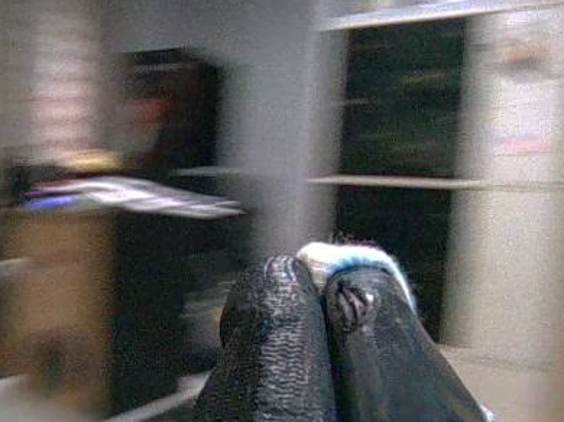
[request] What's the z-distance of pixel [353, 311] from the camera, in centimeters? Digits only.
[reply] 8
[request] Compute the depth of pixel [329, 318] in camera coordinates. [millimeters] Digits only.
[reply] 80
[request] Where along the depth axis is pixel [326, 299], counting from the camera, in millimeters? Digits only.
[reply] 84
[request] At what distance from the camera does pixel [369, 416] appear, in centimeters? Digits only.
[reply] 6
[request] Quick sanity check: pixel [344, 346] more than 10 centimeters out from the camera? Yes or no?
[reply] no
